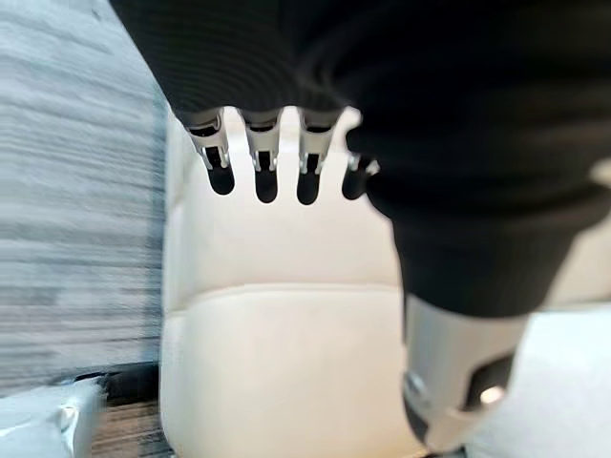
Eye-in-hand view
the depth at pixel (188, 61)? approx. 7.1 centimeters
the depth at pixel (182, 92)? approx. 8.4 centimeters
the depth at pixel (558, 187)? approx. 4.4 centimeters
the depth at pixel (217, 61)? approx. 7.1 centimeters
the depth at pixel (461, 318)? approx. 6.1 centimeters
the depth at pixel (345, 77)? approx. 5.8 centimeters
